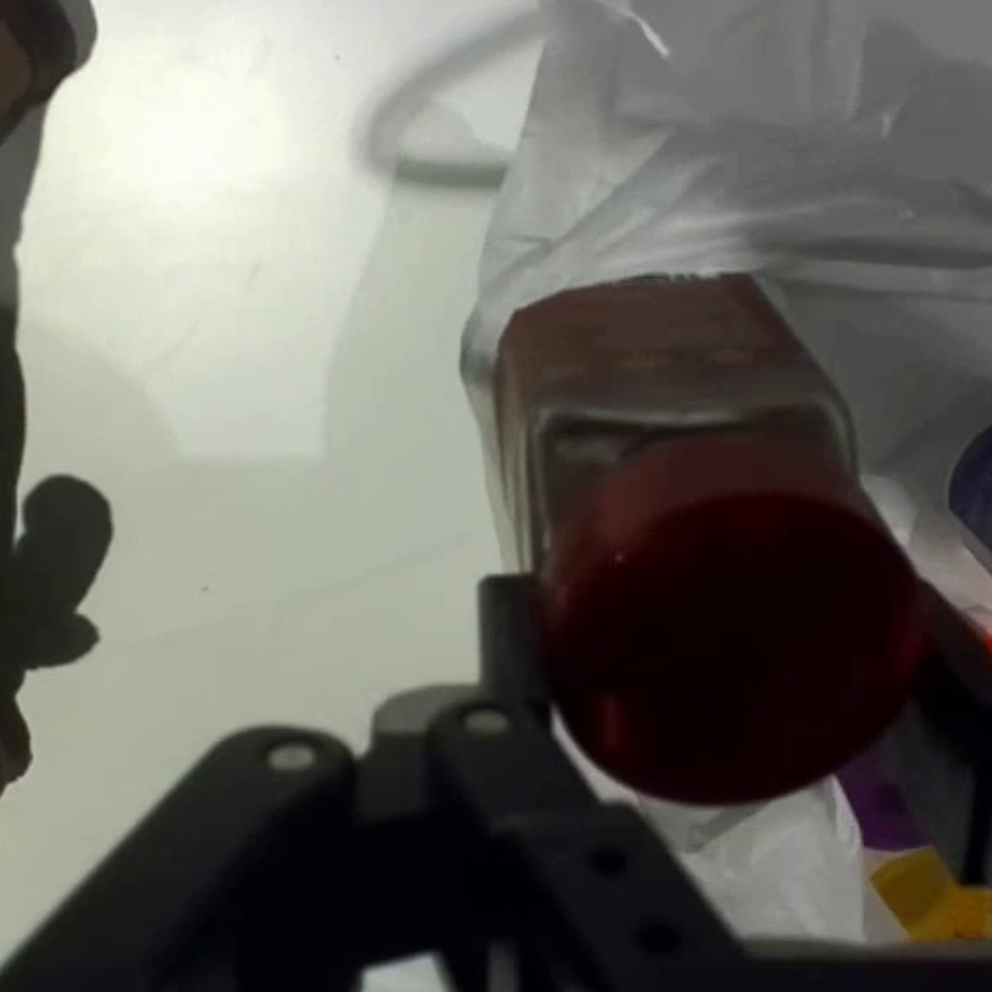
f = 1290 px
width across the red-capped spice jar @ <731, 635>: 3.8cm
the red-capped spice jar @ <731, 635> distance to camera: 14.7cm
